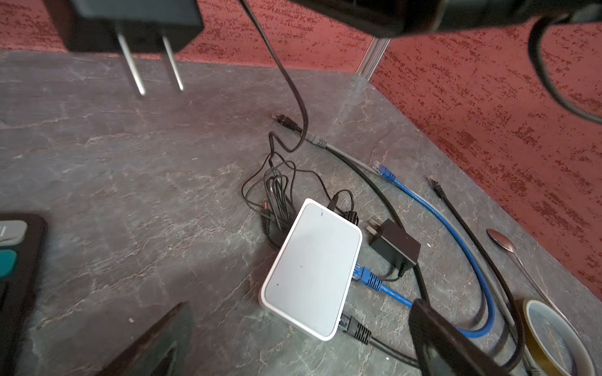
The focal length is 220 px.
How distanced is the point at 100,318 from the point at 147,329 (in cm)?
3.2

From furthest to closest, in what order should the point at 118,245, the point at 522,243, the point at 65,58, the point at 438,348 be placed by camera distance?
the point at 522,243
the point at 65,58
the point at 118,245
the point at 438,348

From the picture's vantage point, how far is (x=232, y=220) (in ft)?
0.767

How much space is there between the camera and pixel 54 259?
0.165 metres

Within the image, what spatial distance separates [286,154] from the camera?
0.326 meters

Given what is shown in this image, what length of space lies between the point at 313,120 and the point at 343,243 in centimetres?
25.5

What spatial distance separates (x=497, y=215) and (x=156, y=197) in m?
0.570

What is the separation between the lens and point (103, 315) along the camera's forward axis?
0.156m

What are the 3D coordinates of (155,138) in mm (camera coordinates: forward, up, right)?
(262, 56, -174)

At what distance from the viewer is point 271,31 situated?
45.0cm

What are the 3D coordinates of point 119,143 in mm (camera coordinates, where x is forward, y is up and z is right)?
(242, 46, -200)

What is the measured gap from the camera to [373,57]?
652 millimetres

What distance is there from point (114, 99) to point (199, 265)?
0.236 meters

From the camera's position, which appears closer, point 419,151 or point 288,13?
point 288,13

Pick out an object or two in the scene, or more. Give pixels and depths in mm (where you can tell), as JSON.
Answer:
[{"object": "black cable", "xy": [357, 328]}, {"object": "blue cable", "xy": [372, 281]}, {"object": "loose blue plug", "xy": [384, 171], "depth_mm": 362}]

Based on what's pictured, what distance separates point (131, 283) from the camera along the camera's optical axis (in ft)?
0.566

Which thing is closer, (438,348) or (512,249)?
(438,348)

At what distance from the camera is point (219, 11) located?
37.8cm
